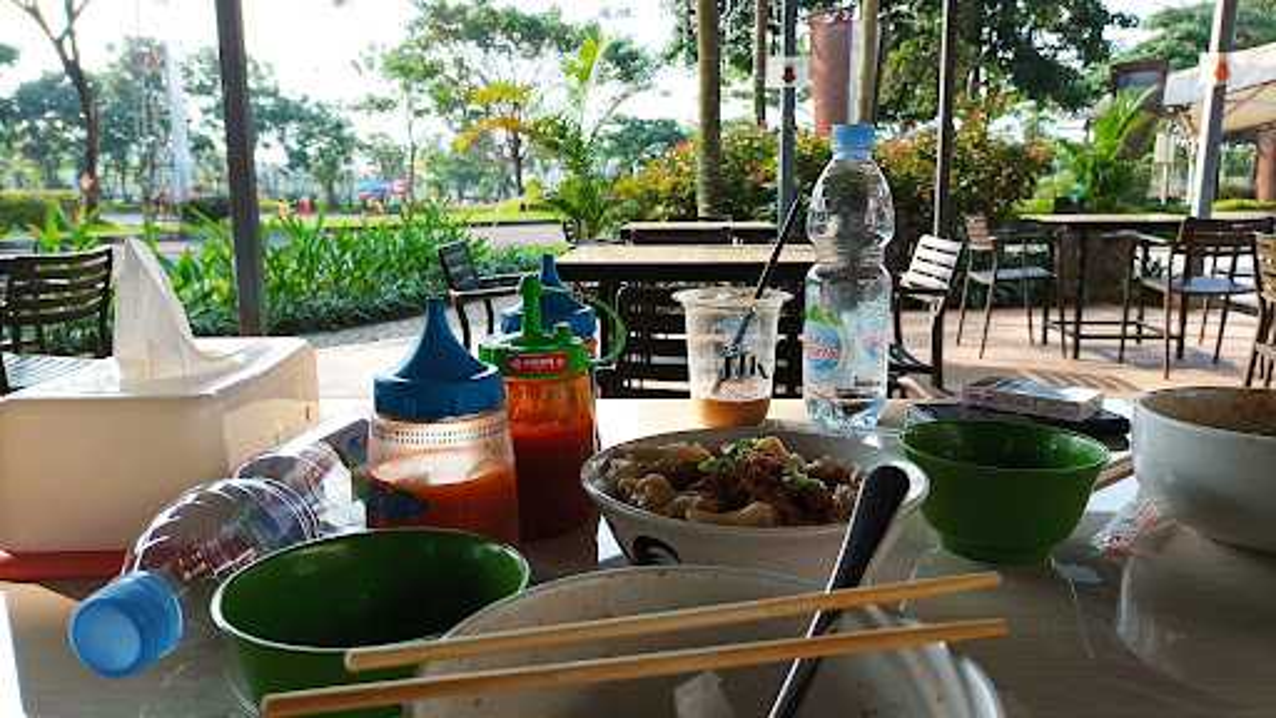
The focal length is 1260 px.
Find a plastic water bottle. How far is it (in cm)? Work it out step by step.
Location: (848, 287)
Edges: (843, 432), (853, 125)
Size in the image = √((853 - 843)² + (432 - 125)²) = 307 px
Physical size ≈ 25.1 cm
Depth = focal length · physical size / size in the image = 1260 · 25.1 / 307 = 103.0 cm
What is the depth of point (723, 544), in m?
0.58
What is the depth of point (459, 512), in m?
0.67
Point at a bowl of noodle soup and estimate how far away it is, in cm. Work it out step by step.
Location: (738, 497)
Edges: (586, 492), (923, 497)
Size in the image = √((923 - 586)² + (497 - 492)²) = 337 px
Physical size ≈ 17.1 cm
Depth = focal length · physical size / size in the image = 1260 · 17.1 / 337 = 63.9 cm
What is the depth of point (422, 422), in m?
0.65
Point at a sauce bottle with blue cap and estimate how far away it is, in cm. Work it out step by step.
Location: (442, 442)
Edges: (429, 302), (452, 527)
Size in the image = √((452 - 429)² + (527 - 302)²) = 226 px
Physical size ≈ 11.8 cm
Depth = focal length · physical size / size in the image = 1260 · 11.8 / 226 = 65.8 cm
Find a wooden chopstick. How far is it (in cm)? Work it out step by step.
Location: (656, 622)
Edges: (347, 661), (995, 582)
Size in the image = √((995 - 347)² + (661 - 582)²) = 653 px
Physical size ≈ 23.4 cm
Depth = focal length · physical size / size in the image = 1260 · 23.4 / 653 = 45.2 cm
